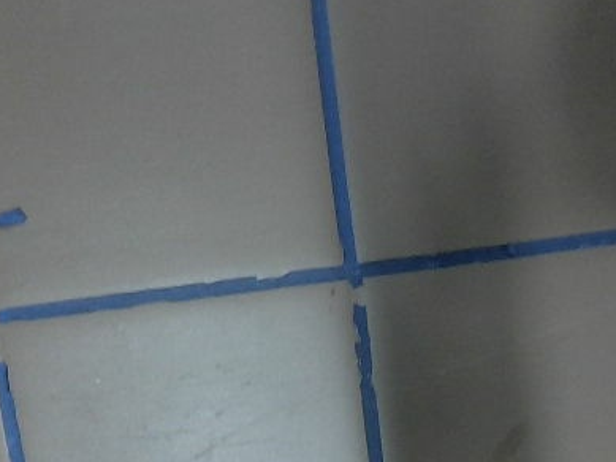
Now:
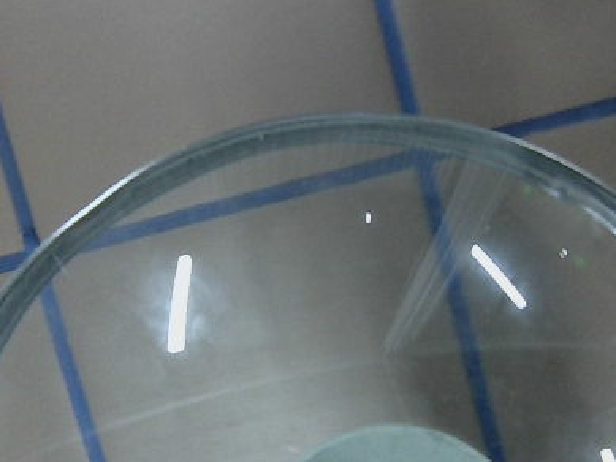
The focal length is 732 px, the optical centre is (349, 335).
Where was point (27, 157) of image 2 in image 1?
out of view
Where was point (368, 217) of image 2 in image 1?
out of view
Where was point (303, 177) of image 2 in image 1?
out of view
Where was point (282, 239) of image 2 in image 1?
out of view
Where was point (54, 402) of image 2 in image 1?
out of view
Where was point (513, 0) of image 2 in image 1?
out of view
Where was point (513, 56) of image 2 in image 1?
out of view
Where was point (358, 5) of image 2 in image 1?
out of view
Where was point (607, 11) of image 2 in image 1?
out of view
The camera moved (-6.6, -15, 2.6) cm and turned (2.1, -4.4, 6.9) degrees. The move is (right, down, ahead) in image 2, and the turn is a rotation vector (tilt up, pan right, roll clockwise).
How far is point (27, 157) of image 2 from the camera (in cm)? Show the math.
Same point in image 1: out of view, so can't triangulate
Depth ~ 43.4 cm
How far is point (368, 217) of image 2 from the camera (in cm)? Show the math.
Same point in image 1: out of view, so can't triangulate
Depth ~ 39.2 cm
